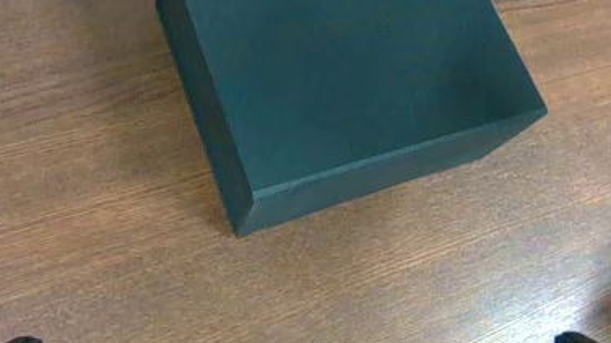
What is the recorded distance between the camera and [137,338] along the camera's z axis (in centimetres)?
31.0

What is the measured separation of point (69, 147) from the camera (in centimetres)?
33.8

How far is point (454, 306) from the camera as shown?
0.368m

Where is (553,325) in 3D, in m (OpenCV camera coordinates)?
(0.180, 0.112, 0.382)

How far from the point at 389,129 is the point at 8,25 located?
0.266 metres

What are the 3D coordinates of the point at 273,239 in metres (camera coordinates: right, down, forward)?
(-0.021, 0.045, 0.351)

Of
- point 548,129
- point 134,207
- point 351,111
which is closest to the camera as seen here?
point 351,111

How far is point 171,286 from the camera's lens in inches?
12.79

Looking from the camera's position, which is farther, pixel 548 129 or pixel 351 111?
pixel 548 129

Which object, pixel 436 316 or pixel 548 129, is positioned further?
pixel 548 129

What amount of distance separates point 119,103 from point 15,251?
0.114 m

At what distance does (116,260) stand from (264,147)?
0.124m

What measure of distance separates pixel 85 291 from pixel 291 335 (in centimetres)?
12.8

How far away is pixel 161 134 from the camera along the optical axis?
0.357 metres

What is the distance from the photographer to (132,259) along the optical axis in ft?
1.065

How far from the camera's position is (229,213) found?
339mm

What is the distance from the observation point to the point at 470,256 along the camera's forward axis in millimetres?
384

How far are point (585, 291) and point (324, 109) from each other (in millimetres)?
259

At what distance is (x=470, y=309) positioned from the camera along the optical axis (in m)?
0.370

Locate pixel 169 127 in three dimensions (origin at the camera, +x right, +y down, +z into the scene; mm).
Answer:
(-93, -30, 360)

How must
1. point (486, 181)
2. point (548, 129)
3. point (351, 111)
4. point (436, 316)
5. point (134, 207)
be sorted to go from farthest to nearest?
point (548, 129) > point (486, 181) > point (436, 316) > point (134, 207) > point (351, 111)

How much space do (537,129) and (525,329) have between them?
6.48 inches

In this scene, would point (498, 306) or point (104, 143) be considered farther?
point (498, 306)
